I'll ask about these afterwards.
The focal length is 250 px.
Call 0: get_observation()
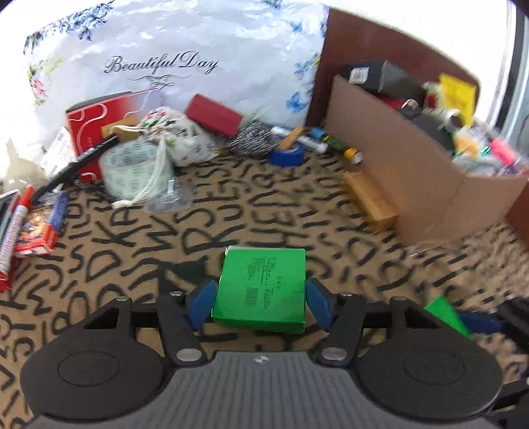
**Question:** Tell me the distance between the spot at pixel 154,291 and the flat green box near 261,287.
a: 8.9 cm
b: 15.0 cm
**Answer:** a: 8.9 cm

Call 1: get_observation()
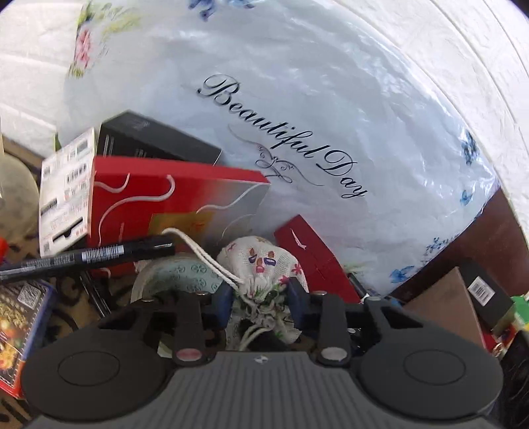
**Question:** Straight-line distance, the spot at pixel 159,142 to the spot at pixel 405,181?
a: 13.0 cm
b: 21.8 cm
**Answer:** b: 21.8 cm

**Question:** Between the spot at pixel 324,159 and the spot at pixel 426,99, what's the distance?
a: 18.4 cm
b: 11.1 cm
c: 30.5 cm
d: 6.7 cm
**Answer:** b: 11.1 cm

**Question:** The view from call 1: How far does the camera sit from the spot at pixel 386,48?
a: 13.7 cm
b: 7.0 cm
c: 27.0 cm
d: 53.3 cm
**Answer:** a: 13.7 cm

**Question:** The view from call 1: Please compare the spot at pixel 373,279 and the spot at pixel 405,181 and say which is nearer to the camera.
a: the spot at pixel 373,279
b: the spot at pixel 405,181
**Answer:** b: the spot at pixel 405,181

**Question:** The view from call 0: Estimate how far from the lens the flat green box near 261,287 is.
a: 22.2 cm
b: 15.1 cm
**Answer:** b: 15.1 cm

